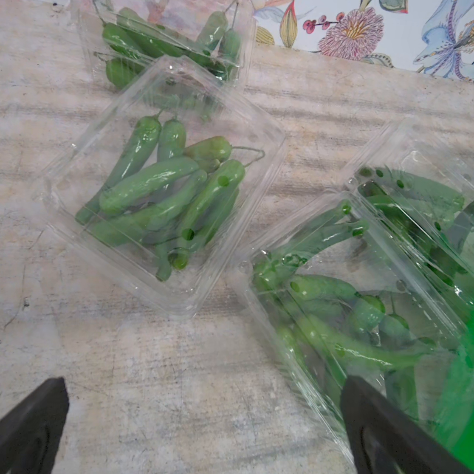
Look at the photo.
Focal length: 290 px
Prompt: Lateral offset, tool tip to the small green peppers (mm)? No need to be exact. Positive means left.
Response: 45

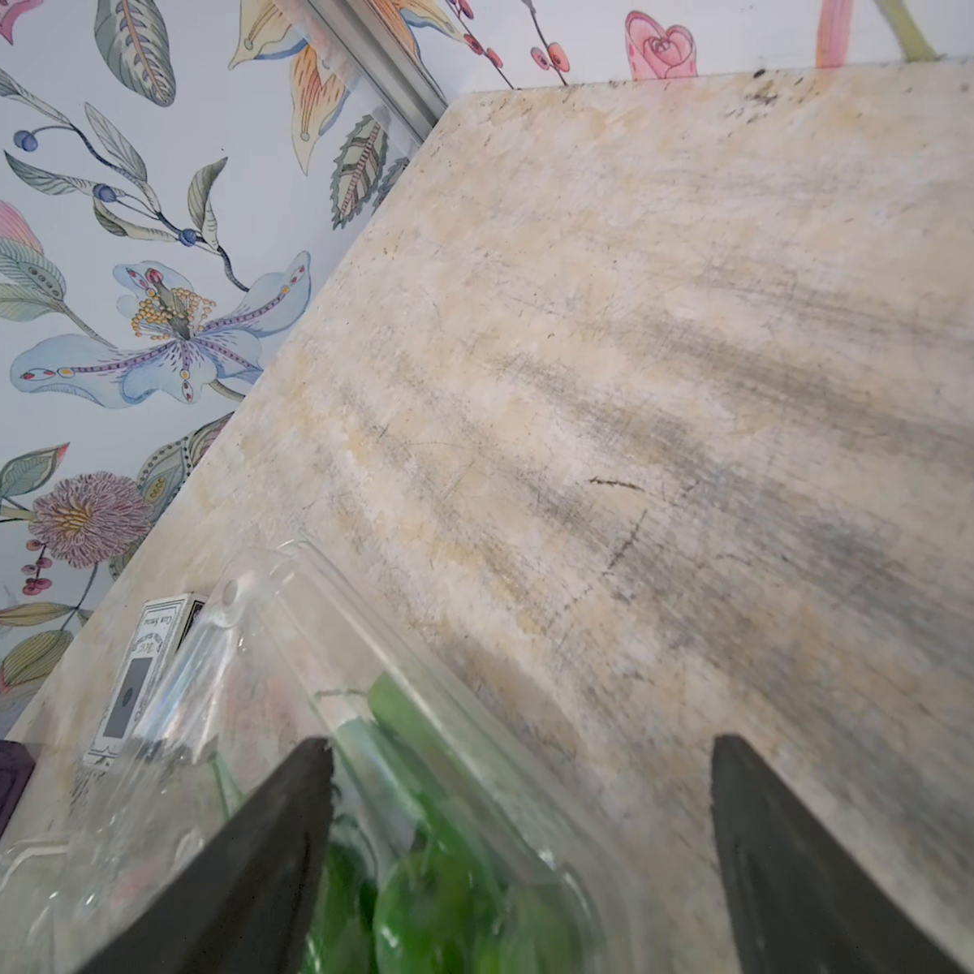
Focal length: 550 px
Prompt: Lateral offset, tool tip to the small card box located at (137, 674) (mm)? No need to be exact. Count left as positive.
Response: 229

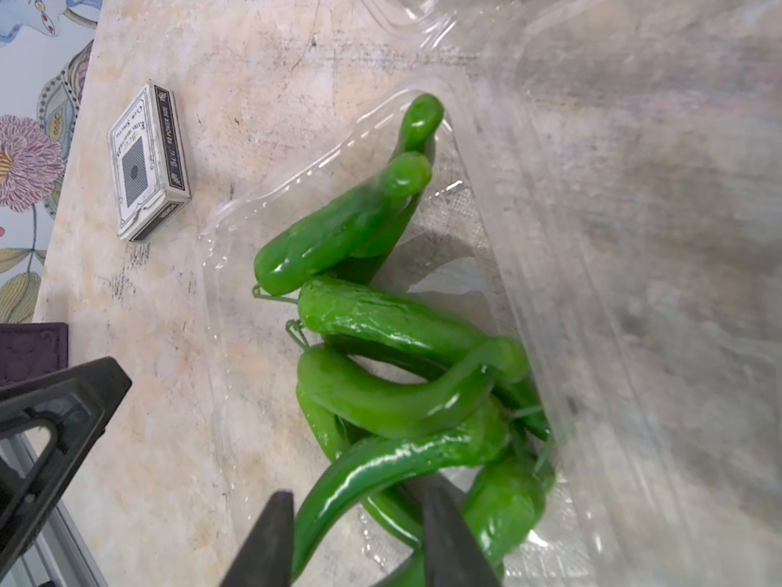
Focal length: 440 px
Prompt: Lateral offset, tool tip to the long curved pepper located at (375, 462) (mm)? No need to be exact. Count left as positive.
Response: -5

